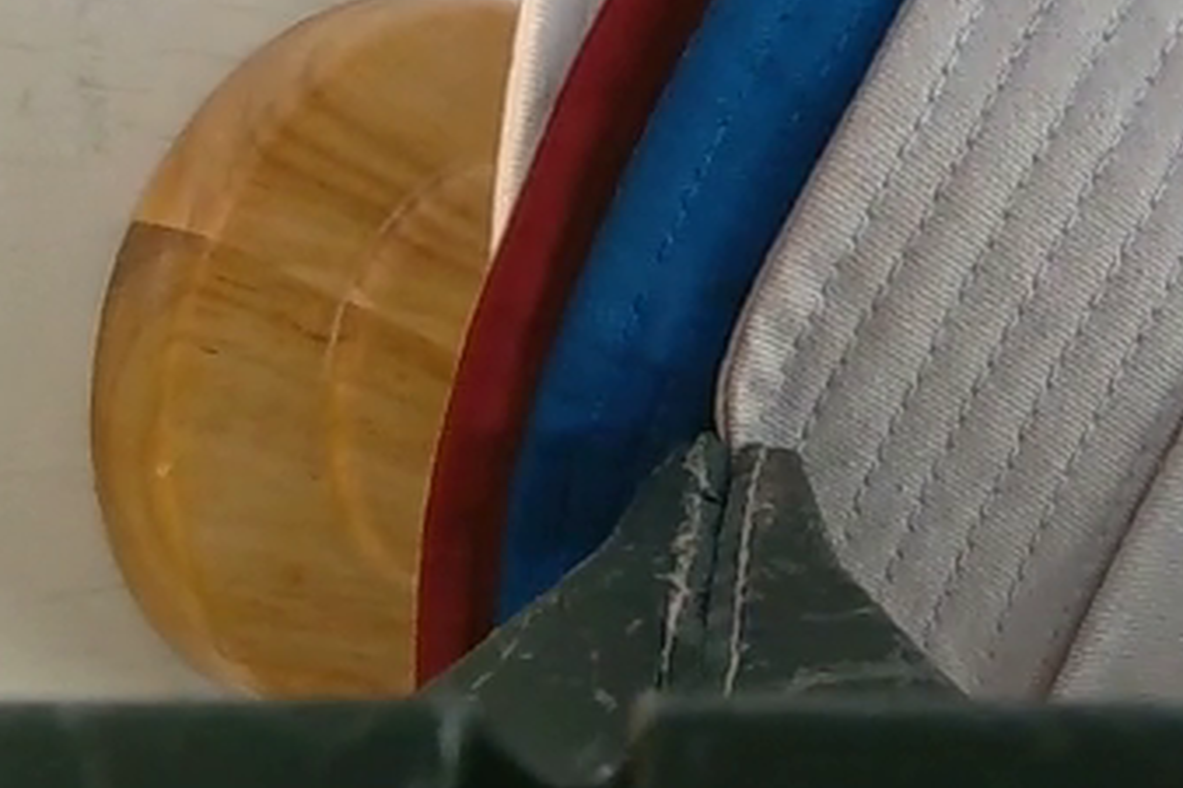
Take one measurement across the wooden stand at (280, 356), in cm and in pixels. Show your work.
Real size: about 12.6 cm
Opposite edges: (222, 676), (345, 7)
Apparent size = sqrt((345 - 222)^2 + (676 - 7)^2) = 680 px
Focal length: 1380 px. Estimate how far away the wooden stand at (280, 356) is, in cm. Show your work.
Distance = focal length * real size / apparent size = 1380 * 12.6 / 680 = 25.6 cm
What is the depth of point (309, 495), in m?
0.253
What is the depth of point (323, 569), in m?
0.259
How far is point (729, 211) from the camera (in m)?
0.138
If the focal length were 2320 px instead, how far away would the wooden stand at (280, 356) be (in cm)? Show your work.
Distance = focal length * real size / apparent size = 2320 * 12.6 / 680 = 43.0 cm
